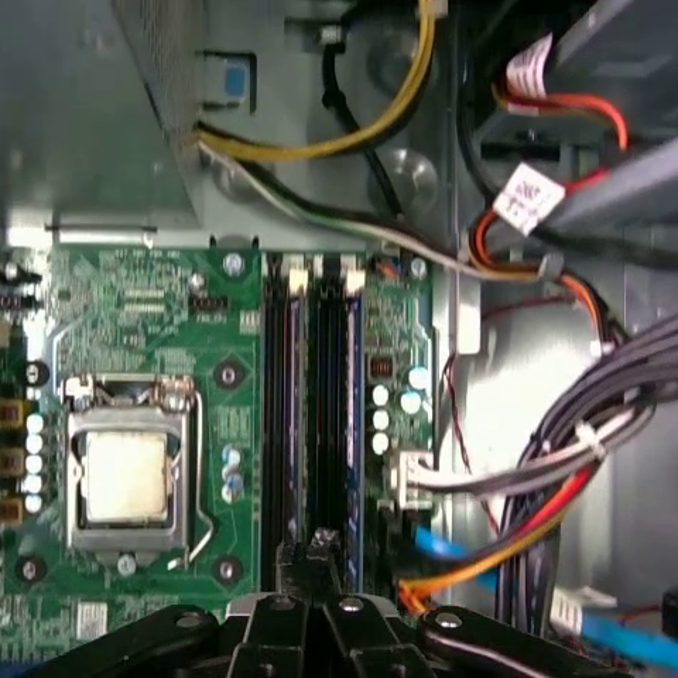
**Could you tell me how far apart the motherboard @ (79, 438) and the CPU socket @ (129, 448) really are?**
1.9cm

